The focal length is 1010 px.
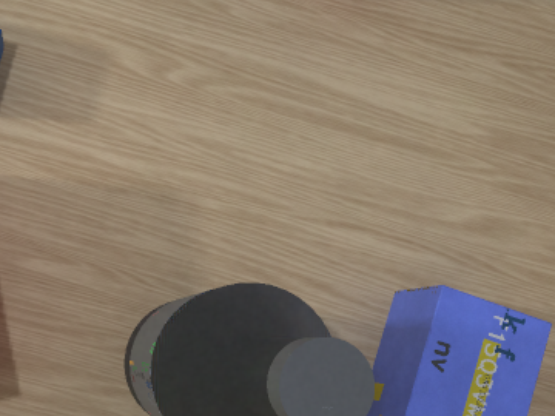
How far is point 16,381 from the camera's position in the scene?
1.877ft

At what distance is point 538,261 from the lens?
0.655 meters

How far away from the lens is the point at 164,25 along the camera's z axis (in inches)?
24.37

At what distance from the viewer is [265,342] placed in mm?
353

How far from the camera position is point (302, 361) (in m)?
0.305
